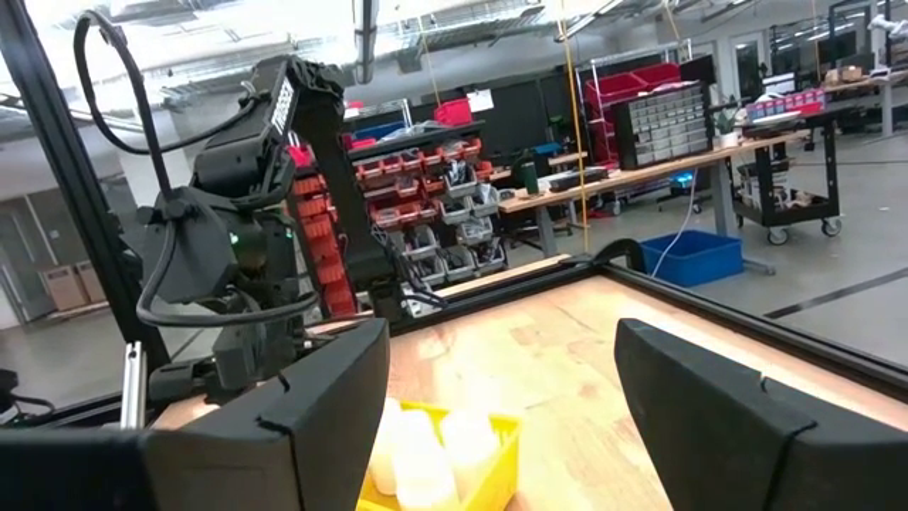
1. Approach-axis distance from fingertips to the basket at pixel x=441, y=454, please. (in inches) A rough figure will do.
6 inches
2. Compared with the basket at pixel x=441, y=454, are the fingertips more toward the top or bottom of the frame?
top
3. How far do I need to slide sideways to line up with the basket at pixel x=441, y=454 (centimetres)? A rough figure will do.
2 centimetres left
